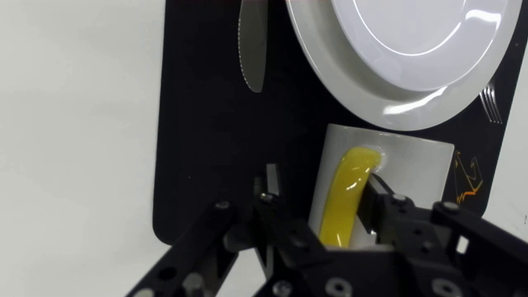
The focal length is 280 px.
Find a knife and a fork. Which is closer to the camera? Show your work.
Knife: at (253, 49), depth ≈ 19.9 cm
Fork: at (490, 103), depth ≈ 29.6 cm
Depths: 19.9 < 29.6
Closer to the camera: knife
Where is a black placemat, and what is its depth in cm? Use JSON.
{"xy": [214, 123], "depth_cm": 19.8}
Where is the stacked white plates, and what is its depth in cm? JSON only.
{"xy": [358, 78], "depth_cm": 20.7}
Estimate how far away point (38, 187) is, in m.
0.167
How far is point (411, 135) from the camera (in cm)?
26.6
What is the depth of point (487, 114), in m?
0.300
